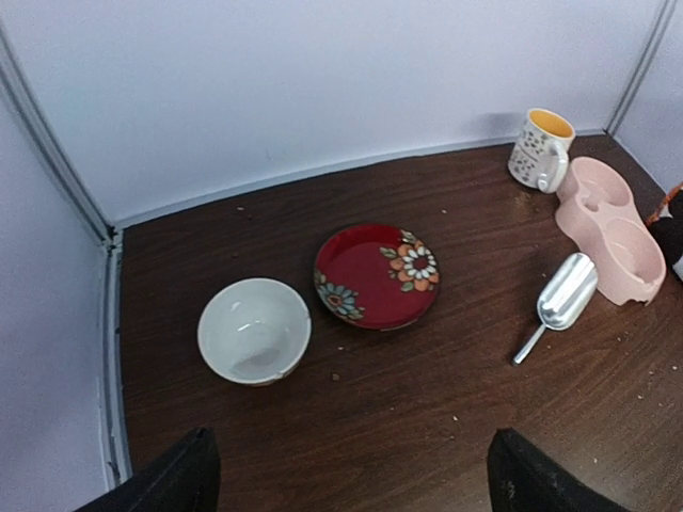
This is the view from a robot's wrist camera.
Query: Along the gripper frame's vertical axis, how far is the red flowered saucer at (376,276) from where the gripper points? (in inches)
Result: down: 4.4
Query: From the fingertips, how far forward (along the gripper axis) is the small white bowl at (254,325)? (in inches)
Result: 10.5
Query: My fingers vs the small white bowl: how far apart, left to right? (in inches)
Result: left: 4.4
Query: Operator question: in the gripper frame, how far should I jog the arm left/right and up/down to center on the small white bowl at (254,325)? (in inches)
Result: left: 4.4 / down: 5.4
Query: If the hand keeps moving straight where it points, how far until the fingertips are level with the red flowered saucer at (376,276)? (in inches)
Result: 13.6
